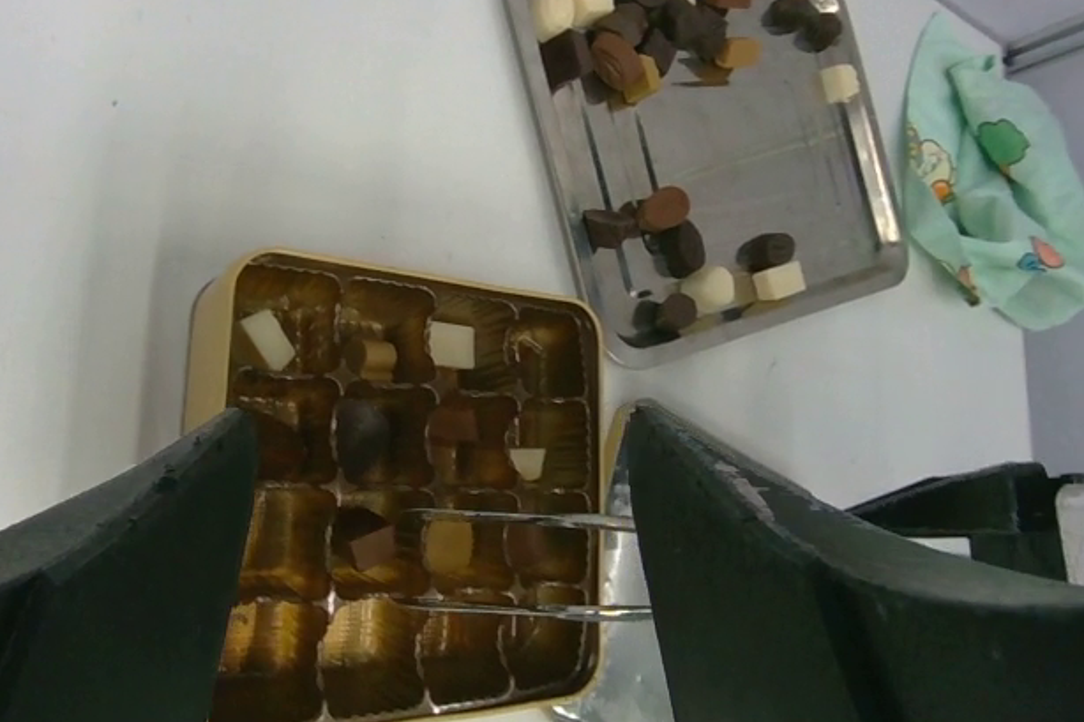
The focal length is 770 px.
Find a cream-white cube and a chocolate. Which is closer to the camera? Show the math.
Cream-white cube: pixel (274, 348), depth ≈ 31.0 cm
Chocolate: pixel (617, 62), depth ≈ 45.2 cm
Compare the depths: 31.0 < 45.2
Closer to the camera: cream-white cube
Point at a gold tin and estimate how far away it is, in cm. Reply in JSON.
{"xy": [346, 662], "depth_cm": 31.0}
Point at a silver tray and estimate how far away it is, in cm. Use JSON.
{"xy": [772, 156], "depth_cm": 54.9}
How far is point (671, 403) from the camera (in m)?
0.46
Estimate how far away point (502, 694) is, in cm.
31.8
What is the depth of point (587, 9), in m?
0.45
